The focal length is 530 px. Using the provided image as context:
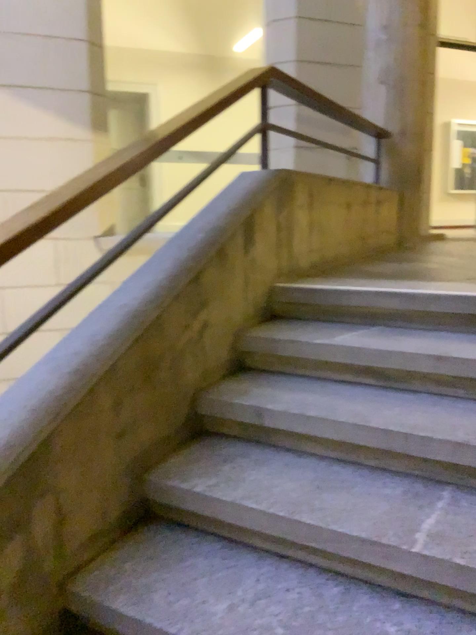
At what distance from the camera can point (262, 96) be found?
97.2 inches

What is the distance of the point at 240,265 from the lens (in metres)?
2.13

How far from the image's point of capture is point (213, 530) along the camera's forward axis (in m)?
1.57

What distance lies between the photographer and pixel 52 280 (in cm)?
454

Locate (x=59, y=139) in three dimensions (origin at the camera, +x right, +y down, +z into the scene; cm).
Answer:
(-147, -142, 441)

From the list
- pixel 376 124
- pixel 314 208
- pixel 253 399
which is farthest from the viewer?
pixel 376 124

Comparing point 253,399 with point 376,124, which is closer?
point 253,399

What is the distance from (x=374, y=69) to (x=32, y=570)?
14.1 ft

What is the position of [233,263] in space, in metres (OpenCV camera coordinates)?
(-0.02, -0.19, 2.08)

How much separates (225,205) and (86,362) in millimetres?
1022

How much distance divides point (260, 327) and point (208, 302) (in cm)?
34

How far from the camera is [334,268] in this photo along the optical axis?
10.1 ft

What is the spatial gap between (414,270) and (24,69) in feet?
11.2

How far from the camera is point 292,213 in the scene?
255 cm

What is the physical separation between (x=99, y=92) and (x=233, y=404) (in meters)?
3.66

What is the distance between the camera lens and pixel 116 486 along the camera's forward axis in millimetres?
1541

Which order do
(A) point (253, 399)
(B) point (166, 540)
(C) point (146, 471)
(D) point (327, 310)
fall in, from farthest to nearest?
(D) point (327, 310), (A) point (253, 399), (C) point (146, 471), (B) point (166, 540)

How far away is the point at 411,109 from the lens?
183 inches

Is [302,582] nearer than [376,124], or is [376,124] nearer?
[302,582]

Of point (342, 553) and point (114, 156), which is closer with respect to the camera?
point (342, 553)

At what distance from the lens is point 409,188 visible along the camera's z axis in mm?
4637

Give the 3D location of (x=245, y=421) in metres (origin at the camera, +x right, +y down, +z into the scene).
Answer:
(0.03, 0.38, 1.82)

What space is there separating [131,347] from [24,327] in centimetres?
30
